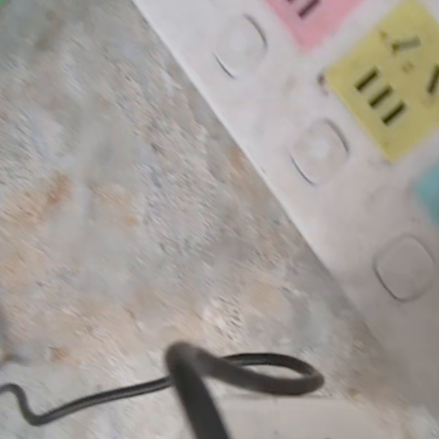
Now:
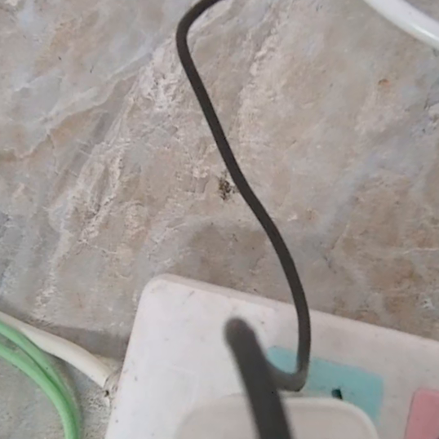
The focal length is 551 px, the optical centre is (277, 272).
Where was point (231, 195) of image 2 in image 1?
out of view
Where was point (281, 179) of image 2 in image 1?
out of view
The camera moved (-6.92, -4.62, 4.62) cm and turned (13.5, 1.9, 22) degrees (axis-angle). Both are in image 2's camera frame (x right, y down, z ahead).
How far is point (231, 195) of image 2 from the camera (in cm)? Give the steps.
In image 1: out of view, so can't triangulate
Estimated depth ≈ 20.0 cm
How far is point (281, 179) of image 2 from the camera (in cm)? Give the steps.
In image 1: out of view, so can't triangulate
Estimated depth ≈ 19.6 cm
